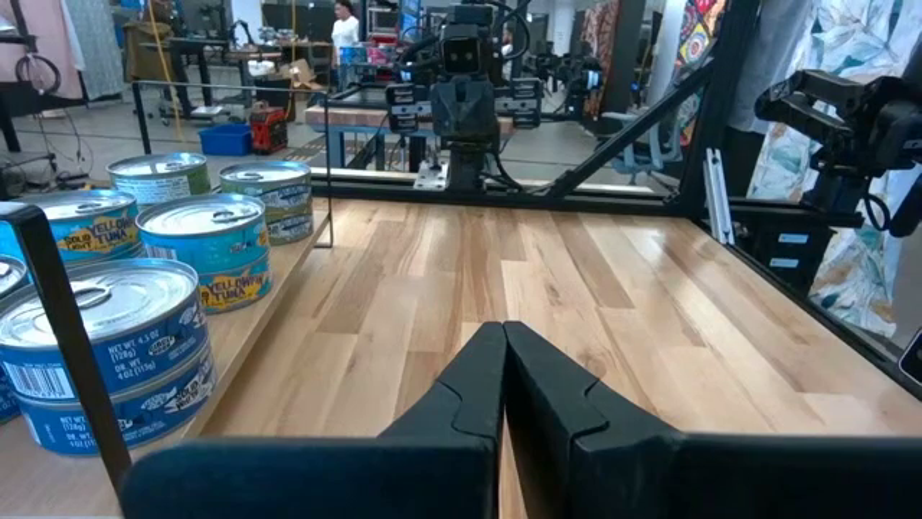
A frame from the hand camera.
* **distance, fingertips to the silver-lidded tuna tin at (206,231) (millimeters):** 275
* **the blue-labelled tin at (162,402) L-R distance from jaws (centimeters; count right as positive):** -15.7
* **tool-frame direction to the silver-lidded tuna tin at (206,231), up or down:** down
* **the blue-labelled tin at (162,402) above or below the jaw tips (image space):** below
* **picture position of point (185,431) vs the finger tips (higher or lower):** lower
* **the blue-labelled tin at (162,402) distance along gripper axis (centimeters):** 9.1
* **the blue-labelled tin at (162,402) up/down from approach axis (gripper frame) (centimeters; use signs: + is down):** 8.5
